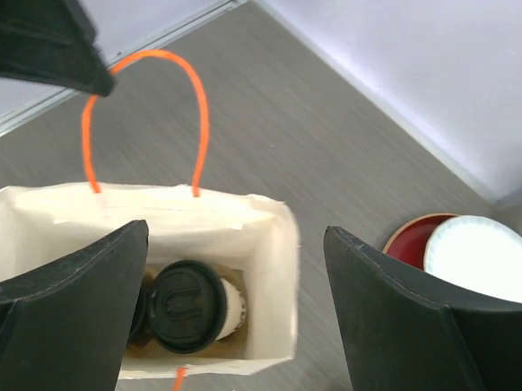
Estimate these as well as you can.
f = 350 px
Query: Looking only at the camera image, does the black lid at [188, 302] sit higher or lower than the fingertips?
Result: In the camera image, the black lid at [188, 302] appears lower than the fingertips.
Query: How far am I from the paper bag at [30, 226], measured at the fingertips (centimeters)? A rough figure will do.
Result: It's 20 cm.
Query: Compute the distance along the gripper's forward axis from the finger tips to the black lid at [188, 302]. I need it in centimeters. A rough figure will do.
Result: About 5 cm, forward only.
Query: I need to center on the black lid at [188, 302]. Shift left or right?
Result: left
